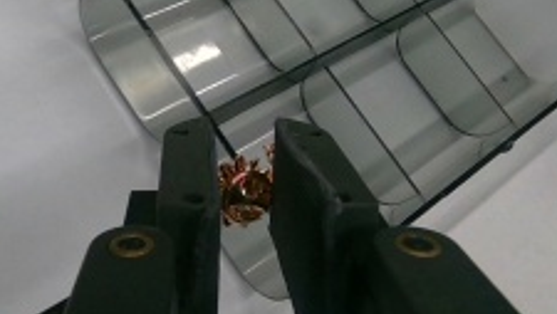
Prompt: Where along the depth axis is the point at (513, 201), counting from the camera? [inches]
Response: 9.5 in

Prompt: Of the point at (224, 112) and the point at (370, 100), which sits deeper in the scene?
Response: the point at (370, 100)

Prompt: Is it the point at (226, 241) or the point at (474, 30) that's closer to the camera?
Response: the point at (226, 241)

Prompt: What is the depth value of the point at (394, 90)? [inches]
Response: 9.2 in

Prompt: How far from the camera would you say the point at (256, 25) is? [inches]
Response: 8.3 in

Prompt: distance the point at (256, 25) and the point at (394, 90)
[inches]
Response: 2.6 in

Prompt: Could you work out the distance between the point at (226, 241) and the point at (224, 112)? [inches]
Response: 1.7 in

